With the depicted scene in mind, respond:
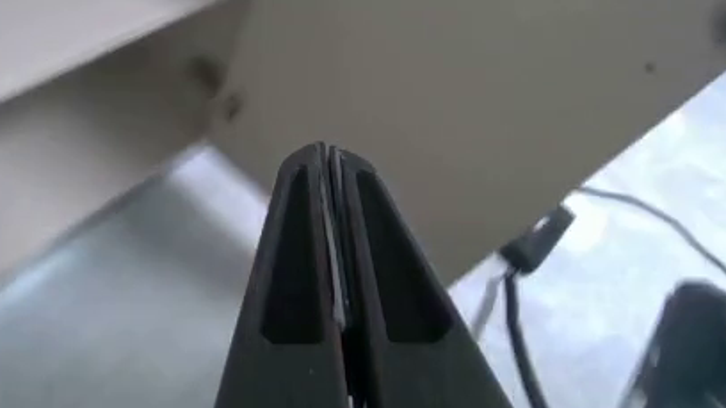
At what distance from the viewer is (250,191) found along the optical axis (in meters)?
0.957

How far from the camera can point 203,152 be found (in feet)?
3.069

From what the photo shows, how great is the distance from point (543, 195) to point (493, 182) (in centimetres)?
5.4

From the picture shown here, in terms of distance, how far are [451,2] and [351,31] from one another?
11.8 cm

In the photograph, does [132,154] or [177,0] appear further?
[132,154]

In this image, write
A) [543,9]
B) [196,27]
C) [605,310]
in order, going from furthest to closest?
[605,310]
[196,27]
[543,9]

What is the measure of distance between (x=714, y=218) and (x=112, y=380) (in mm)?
1488

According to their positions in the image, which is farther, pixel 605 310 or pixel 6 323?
pixel 605 310

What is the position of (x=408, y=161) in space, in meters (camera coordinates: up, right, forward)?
(0.051, 0.051, 0.708)

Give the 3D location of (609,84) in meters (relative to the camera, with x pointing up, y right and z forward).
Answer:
(0.106, 0.215, 0.543)

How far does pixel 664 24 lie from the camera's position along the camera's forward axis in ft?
1.616

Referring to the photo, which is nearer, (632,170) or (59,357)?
(59,357)

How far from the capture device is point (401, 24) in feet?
1.981

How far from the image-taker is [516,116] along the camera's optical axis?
608 mm

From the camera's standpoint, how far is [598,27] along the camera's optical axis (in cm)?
51.8

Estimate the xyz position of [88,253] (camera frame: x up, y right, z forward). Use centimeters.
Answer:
(-7.0, -38.5, 77.0)

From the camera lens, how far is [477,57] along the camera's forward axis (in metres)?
0.588

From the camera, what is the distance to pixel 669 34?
0.496m

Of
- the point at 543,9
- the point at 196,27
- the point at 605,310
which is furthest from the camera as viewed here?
the point at 605,310

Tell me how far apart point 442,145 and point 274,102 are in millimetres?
229

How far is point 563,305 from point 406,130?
2.173ft

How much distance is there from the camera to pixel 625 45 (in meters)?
0.516

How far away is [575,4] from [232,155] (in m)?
0.529
